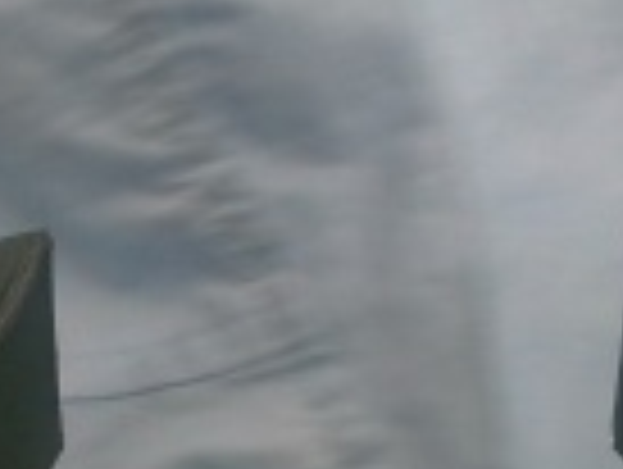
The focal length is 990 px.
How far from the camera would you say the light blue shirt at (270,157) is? 4.7 in
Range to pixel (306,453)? 4.8 in
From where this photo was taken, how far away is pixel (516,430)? 4.8 in
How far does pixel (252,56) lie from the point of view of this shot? 4.6 in
